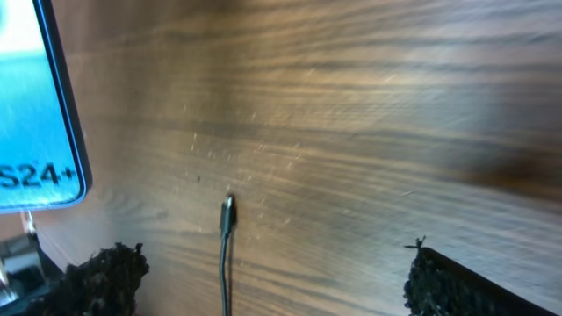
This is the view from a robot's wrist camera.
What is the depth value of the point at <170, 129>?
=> 24 cm
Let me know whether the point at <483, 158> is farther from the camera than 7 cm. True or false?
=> true
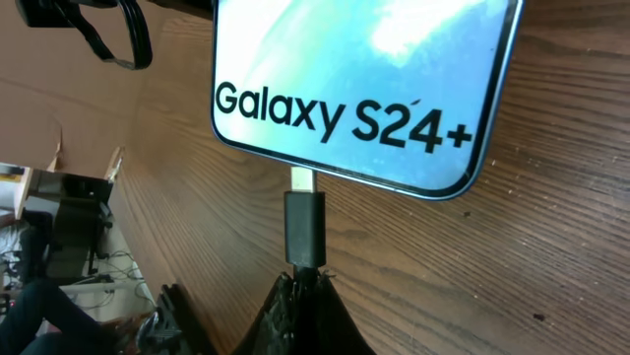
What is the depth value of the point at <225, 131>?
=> 9 cm
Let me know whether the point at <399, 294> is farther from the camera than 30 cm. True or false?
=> false
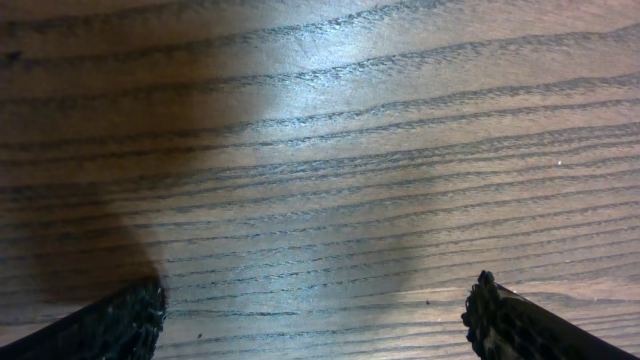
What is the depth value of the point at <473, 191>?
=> 12 cm
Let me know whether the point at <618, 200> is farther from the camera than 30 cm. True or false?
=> false
